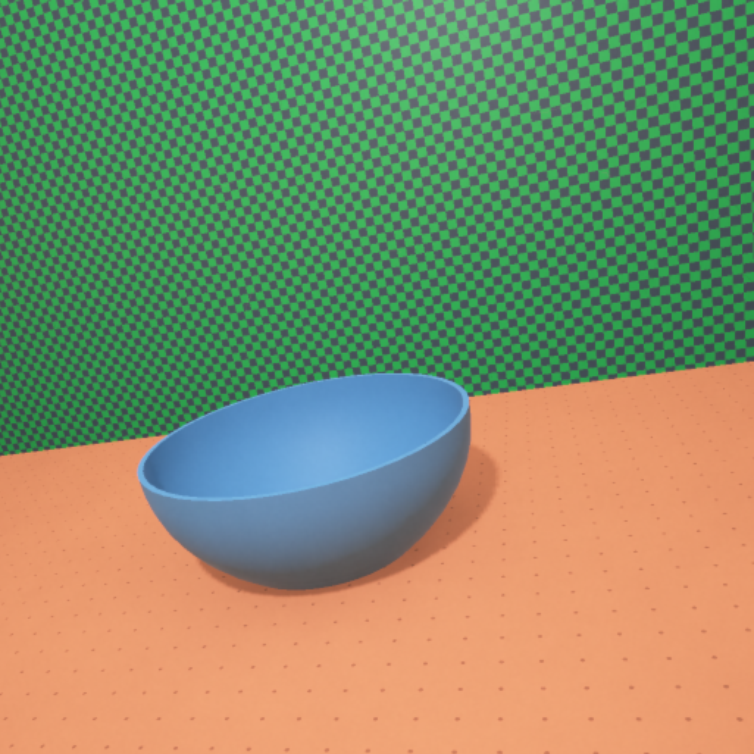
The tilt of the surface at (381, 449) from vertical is 35°.
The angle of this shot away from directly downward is 75°.
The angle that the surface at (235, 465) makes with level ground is 63°.
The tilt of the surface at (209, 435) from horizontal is 82°.
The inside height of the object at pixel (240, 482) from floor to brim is 44 millimeters.
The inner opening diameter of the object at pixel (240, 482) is 117 millimeters.
